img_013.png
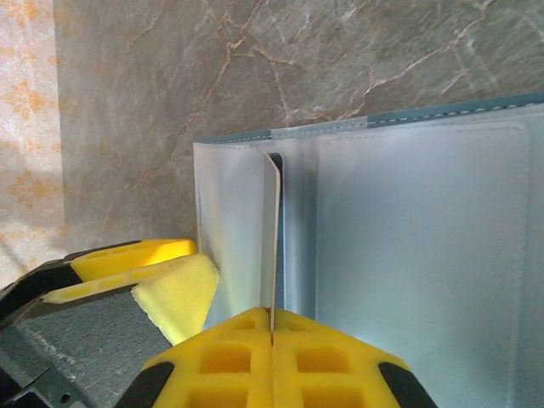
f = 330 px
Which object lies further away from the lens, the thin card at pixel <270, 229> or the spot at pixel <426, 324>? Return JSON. {"result": "thin card at pixel <270, 229>"}
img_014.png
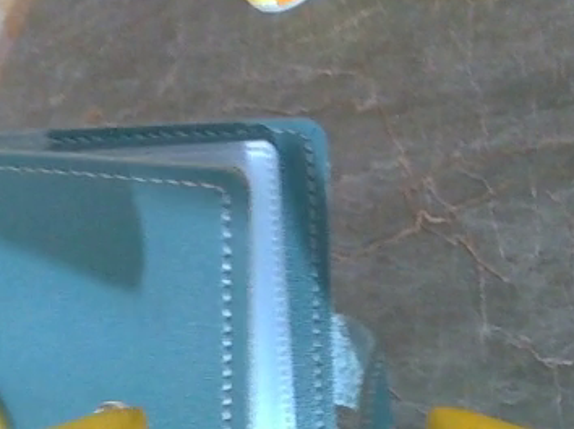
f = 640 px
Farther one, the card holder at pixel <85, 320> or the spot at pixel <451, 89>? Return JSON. {"result": "spot at pixel <451, 89>"}
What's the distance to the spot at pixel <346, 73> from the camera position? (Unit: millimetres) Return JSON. {"result_mm": 311}
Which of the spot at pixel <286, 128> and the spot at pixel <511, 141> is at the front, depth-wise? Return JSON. {"result": "spot at pixel <286, 128>"}
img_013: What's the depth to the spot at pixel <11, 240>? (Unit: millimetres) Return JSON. {"result_mm": 520}
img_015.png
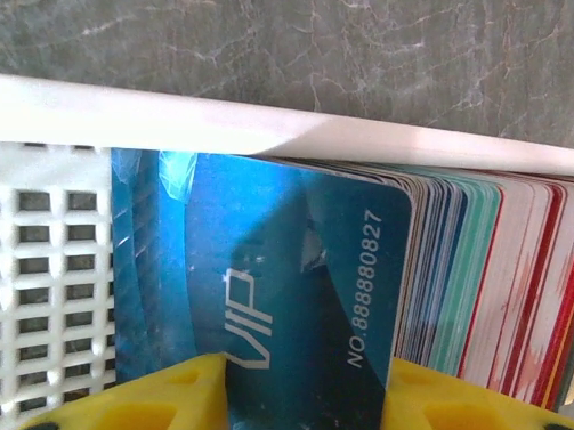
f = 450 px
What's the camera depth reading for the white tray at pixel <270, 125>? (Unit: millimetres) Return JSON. {"result_mm": 78}
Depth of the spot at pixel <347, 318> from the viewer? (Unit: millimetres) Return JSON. {"result_mm": 70}
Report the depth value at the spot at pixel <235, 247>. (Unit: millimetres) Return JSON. {"result_mm": 81}
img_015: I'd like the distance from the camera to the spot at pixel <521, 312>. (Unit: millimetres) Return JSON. {"result_mm": 125}
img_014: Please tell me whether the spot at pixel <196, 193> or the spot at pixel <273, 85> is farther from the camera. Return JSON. {"result": "spot at pixel <273, 85>"}
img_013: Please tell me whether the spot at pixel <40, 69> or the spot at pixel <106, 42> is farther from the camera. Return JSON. {"result": "spot at pixel <40, 69>"}
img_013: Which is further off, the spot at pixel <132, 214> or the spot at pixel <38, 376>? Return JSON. {"result": "spot at pixel <132, 214>"}
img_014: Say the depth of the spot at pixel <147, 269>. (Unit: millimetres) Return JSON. {"result_mm": 108}
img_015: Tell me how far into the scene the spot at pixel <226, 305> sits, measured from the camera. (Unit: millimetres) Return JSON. {"result_mm": 86}
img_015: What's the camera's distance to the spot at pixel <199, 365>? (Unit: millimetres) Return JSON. {"result_mm": 84}
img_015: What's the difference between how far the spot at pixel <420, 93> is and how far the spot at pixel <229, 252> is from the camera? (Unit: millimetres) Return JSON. {"result_mm": 69}
